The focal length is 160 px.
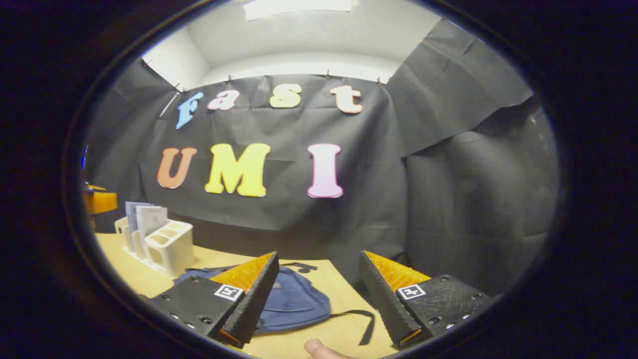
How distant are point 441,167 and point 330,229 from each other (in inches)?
23.44

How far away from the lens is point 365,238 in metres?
0.732

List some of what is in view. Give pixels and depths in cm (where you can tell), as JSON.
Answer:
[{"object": "books", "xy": [144, 219]}, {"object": "schoolbag", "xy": [294, 301], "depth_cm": 26.8}]

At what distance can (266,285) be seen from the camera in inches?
3.69

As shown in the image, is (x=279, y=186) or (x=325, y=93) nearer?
(x=279, y=186)

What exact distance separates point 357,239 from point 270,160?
625mm

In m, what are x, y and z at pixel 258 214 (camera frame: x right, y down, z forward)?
(-0.294, 0.165, 0.696)

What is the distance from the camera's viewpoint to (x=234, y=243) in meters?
0.660

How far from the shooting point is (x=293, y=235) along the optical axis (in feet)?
2.313

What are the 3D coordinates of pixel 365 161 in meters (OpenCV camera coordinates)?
(0.227, -0.127, 0.770)

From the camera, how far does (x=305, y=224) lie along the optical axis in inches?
28.08

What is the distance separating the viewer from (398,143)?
0.749 meters

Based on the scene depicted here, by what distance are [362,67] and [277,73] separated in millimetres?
653

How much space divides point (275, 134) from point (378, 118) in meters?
0.587

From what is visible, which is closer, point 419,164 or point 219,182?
point 419,164

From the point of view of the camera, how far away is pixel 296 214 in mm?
704

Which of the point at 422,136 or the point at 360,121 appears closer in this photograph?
the point at 422,136

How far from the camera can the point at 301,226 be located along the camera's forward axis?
27.93 inches
